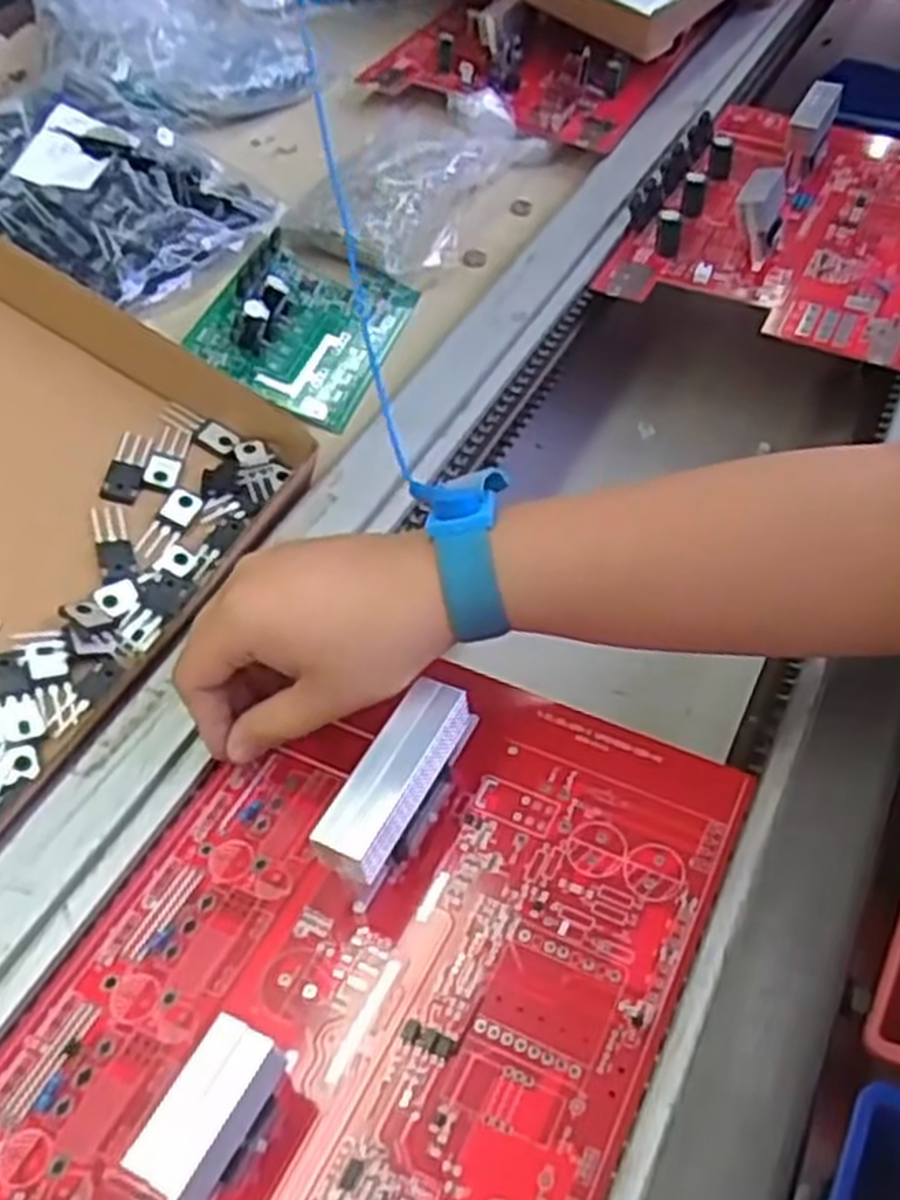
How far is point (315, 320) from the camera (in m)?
0.547
